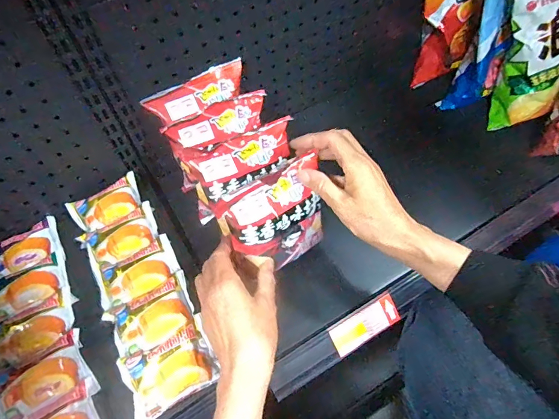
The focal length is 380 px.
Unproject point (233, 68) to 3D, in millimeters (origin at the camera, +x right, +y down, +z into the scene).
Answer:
(-62, -189, 506)

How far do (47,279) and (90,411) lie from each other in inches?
6.86

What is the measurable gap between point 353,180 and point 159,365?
28.3 cm

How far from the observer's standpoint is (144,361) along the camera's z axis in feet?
1.336

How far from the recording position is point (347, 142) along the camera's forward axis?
390 mm

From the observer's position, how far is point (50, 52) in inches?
16.56

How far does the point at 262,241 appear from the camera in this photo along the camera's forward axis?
0.409 meters

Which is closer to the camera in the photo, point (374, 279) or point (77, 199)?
point (374, 279)

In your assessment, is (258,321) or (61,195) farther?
(61,195)

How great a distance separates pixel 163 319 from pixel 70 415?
4.97 inches

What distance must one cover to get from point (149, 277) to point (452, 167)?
0.541 metres

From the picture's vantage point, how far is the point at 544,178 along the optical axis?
59.4cm

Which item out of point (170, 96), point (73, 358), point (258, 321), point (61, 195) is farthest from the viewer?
point (61, 195)

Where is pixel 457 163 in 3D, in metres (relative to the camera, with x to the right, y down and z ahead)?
(0.318, -0.082, 0.675)

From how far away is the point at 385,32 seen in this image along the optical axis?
61.3cm

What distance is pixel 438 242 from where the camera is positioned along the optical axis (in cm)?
36.1

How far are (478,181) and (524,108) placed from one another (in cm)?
14.0

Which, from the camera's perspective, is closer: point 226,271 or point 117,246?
point 226,271

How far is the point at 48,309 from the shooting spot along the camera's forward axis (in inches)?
17.68

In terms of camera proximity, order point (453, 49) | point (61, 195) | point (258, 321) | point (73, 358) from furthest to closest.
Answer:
point (453, 49) → point (61, 195) → point (73, 358) → point (258, 321)

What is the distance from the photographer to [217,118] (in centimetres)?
46.3

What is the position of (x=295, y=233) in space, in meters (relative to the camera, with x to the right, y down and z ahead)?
(0.018, 0.027, 0.434)

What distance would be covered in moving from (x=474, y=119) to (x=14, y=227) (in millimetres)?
722
